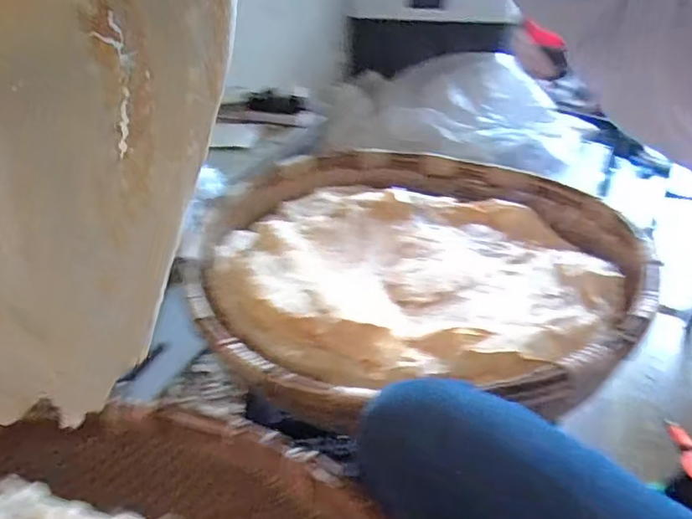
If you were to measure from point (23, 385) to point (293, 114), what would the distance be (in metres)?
1.15

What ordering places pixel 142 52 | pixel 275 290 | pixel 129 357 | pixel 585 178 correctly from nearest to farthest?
pixel 142 52, pixel 129 357, pixel 275 290, pixel 585 178

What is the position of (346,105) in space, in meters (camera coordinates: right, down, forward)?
(0.002, -0.561, 2.020)

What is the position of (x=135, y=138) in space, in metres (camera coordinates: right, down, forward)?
(-0.124, -0.071, 0.326)

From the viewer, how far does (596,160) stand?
1762 millimetres

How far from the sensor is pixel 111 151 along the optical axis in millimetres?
323

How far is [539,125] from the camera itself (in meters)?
1.98

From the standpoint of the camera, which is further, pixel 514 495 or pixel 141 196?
pixel 514 495

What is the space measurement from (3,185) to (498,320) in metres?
0.59

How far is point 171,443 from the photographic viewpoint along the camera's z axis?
0.60 meters

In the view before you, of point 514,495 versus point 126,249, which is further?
point 514,495

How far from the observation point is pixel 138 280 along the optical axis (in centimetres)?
38.1

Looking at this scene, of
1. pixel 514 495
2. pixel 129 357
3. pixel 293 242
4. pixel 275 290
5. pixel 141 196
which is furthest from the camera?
pixel 293 242

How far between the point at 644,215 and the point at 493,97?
2.178 ft

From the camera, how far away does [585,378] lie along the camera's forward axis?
1.951ft

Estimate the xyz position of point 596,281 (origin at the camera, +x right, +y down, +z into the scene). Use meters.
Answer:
(0.358, 0.032, 0.789)

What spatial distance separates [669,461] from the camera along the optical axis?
3.542ft

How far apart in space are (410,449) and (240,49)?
1.83 metres

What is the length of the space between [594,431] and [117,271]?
108.4 centimetres

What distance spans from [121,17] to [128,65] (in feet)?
0.08

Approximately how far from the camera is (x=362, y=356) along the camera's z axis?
652 mm

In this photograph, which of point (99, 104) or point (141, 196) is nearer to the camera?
point (99, 104)

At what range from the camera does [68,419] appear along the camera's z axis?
391 mm
